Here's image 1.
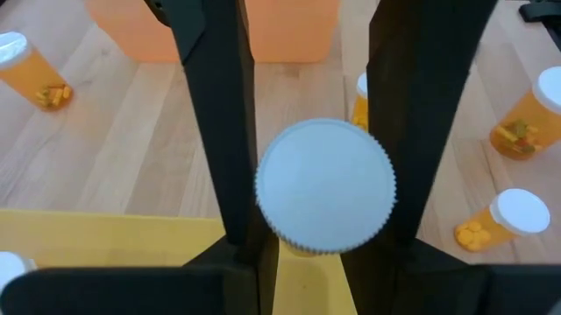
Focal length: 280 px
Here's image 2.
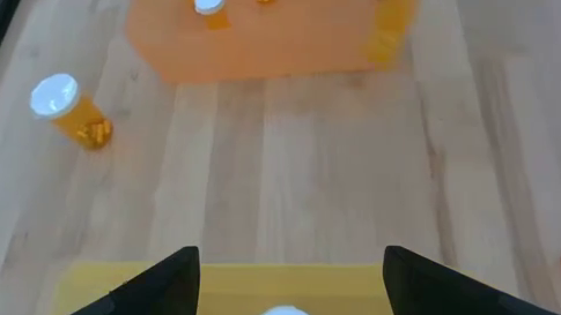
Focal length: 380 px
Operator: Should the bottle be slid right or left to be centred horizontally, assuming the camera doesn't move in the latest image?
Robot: right
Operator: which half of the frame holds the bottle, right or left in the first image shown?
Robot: right
